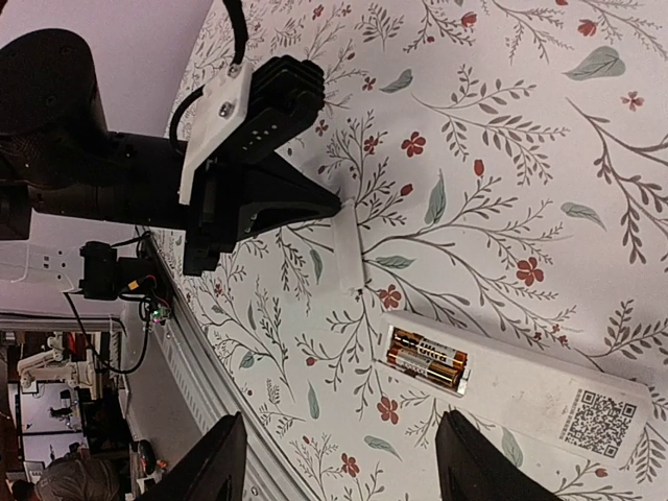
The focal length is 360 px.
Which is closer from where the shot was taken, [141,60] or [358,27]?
[358,27]

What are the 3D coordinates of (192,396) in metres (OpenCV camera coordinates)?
(-0.193, 0.199, 0.428)

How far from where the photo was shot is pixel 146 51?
1.780 ft

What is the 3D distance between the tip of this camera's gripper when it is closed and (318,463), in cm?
19.9

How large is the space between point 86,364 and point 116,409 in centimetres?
256.2

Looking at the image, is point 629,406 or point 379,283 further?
point 379,283

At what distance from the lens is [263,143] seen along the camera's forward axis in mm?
151

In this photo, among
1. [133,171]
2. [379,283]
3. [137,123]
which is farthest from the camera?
[137,123]

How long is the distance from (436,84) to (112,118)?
62.7 centimetres

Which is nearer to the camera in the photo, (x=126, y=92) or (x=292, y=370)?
(x=292, y=370)

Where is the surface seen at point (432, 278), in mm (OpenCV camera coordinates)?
(55, 17, 198)

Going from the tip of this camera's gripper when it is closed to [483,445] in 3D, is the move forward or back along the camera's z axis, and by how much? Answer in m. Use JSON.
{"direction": "back", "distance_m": 0.023}

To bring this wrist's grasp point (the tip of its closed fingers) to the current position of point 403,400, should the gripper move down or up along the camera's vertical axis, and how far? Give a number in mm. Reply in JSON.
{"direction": "down", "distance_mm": 41}

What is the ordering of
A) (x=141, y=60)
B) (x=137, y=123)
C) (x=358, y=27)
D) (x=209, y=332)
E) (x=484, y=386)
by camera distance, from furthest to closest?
(x=137, y=123), (x=141, y=60), (x=209, y=332), (x=358, y=27), (x=484, y=386)

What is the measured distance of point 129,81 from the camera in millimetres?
551

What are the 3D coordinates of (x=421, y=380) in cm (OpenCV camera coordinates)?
(4.5, 6.9, 17.6)

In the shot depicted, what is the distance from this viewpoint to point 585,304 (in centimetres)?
13.6

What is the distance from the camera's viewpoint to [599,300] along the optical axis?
0.132 meters

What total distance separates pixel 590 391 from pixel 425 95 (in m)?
0.189

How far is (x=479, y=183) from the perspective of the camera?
18.0cm

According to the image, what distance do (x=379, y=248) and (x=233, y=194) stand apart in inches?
3.83

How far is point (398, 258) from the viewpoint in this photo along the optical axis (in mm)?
216

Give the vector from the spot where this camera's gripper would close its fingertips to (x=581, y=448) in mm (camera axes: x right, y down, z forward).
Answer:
(104, 33, 17)

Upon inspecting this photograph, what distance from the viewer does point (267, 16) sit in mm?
368

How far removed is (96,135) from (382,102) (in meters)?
0.181

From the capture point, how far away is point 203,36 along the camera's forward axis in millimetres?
535

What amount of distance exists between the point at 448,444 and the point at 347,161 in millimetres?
208
